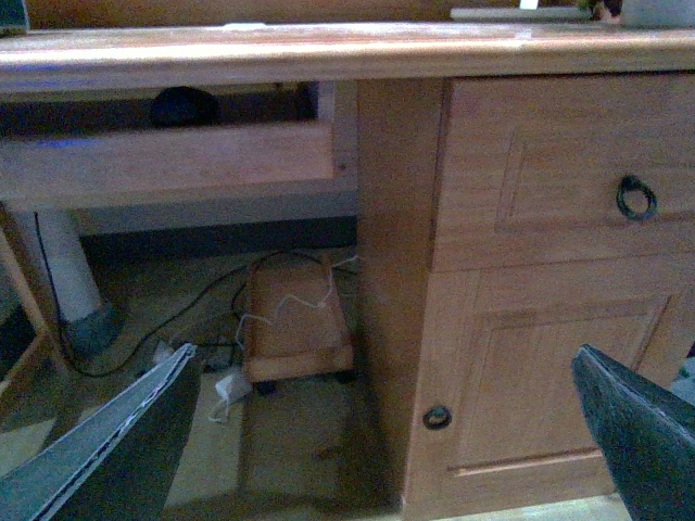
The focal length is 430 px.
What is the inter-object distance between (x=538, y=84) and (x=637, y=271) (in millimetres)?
279

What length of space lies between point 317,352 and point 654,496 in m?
0.979

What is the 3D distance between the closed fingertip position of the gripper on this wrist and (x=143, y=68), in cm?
30.7

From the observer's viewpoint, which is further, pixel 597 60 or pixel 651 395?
pixel 597 60

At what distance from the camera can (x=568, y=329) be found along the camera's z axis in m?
0.549

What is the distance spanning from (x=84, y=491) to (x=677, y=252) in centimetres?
61.2

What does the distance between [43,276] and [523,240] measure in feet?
3.790

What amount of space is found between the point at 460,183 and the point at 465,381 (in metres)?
0.286

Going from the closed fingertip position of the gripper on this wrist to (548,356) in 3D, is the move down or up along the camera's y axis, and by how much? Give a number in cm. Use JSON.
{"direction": "down", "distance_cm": 9.8}

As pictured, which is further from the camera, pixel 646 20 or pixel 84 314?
pixel 84 314

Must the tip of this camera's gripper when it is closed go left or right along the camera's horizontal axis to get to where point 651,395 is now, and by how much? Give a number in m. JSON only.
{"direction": "right", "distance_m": 0.049}

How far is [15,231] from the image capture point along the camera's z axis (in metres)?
0.954

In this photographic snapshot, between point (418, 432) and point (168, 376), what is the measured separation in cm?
58.9

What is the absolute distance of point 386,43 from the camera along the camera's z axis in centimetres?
34.5

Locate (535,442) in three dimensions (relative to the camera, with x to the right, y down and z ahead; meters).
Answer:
(0.292, 0.275, 0.667)

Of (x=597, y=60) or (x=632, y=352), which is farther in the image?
(x=632, y=352)

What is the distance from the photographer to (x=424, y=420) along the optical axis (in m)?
0.605

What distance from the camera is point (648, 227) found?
475mm

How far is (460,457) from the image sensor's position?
66.0cm

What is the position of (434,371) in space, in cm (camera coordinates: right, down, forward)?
(11.2, 13.6, 55.5)

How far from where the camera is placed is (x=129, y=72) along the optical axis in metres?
0.309

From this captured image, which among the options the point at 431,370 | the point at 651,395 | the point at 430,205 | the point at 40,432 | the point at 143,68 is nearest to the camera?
the point at 651,395

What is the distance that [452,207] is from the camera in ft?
1.396

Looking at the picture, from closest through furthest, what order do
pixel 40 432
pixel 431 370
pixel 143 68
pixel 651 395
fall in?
pixel 651 395, pixel 143 68, pixel 431 370, pixel 40 432

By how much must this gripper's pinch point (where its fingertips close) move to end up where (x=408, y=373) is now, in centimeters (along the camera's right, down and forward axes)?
(7.7, 12.9, 50.3)

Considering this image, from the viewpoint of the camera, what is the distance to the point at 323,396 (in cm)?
110.4

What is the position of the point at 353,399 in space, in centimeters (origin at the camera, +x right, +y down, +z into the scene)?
(1.4, 34.1, 109.7)
